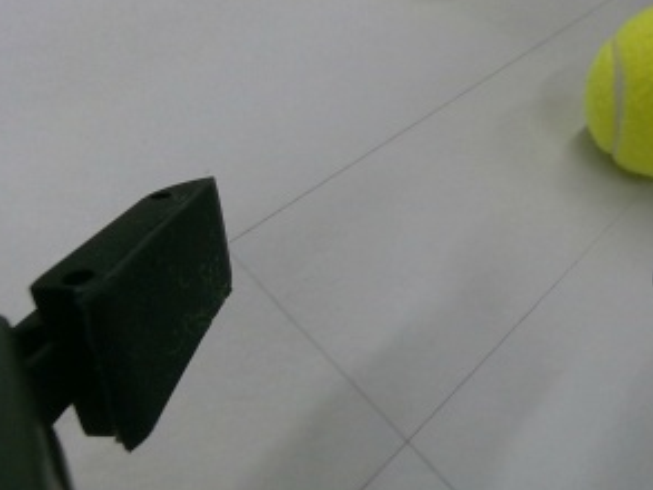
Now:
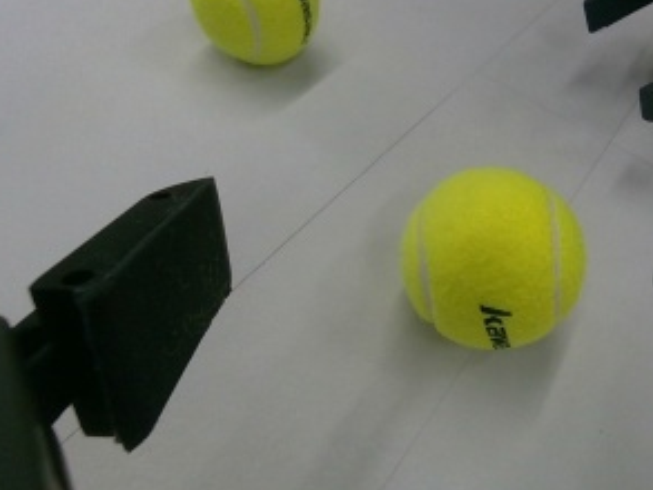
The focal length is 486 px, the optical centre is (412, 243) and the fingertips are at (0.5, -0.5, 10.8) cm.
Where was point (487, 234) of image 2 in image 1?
out of view
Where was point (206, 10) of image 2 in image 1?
out of view
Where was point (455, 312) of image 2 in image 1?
[649, 116]
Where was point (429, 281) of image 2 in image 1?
[624, 88]
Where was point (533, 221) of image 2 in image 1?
out of view
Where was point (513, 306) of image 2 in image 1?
out of view
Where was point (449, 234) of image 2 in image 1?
[650, 41]
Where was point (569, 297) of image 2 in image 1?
out of view
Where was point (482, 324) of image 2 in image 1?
out of view
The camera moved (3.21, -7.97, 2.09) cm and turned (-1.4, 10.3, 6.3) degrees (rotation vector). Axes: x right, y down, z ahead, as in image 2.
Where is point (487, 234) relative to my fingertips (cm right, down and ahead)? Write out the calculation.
Match in image 1: out of view, so can't triangulate
Estimated depth ≈ 15.2 cm
Right of the camera = (x - centre x) * depth / focal length = (487 - 412) * 15.2 / 486 = 2.3 cm
Down from the camera = (y - centre y) * depth / focal length = (234 - 243) * 15.2 / 486 = -0.3 cm
Offset = (right, down, depth) - fingertips = (2.3, -0.3, 15.2) - (0.5, -0.5, 10.8) = (1.8, 0.2, 4.4) cm
Is that point where the fingertips would close? no
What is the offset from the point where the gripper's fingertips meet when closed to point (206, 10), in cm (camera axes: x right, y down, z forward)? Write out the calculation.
Match in image 1: out of view, so can't triangulate
Estimated depth ≈ 23.6 cm
Right of the camera ≈ -10.1 cm
Down from the camera ≈ -11.5 cm
Offset = (right, down, depth) - fingertips = (-10.1, -11.5, 23.6) - (0.5, -0.5, 10.8) = (-10.6, -11.0, 12.8) cm
Is that point where the fingertips would close? no
